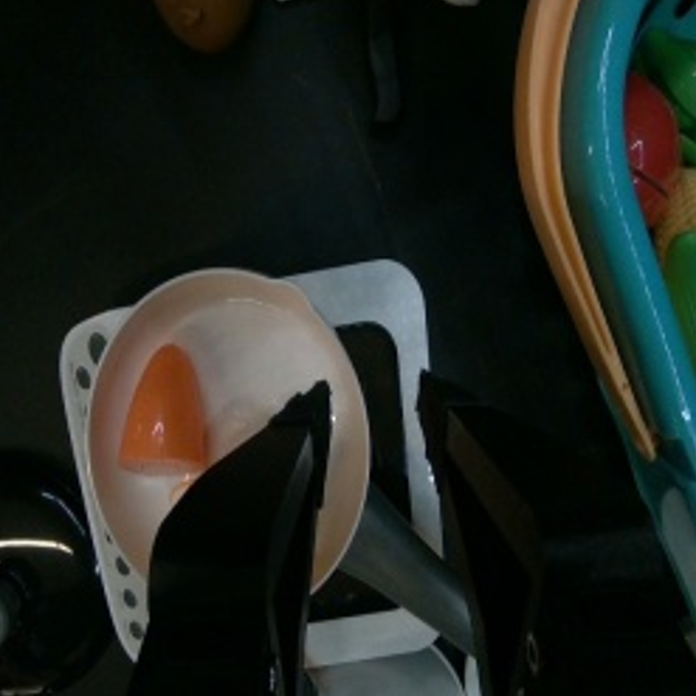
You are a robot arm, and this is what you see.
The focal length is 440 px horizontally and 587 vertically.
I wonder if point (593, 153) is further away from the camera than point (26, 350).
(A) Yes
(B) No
(B)
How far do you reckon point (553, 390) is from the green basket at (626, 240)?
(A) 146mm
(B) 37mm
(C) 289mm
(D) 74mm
(A)
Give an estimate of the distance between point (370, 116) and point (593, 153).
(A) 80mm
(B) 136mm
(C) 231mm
(B)
